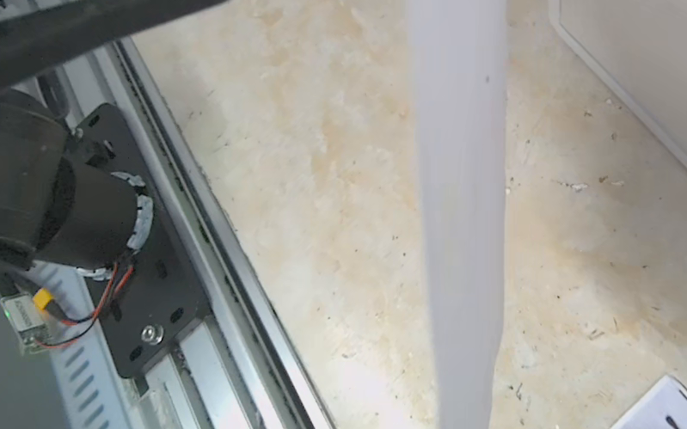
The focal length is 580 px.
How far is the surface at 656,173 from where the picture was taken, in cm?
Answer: It's 29 cm away.
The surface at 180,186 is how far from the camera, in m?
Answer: 0.46 m, roughly.
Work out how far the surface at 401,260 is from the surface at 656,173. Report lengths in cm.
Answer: About 16 cm apart.
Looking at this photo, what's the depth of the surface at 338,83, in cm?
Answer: It's roughly 41 cm from the lens.
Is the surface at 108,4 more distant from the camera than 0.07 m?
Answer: Yes.
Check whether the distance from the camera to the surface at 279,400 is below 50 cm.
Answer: Yes.
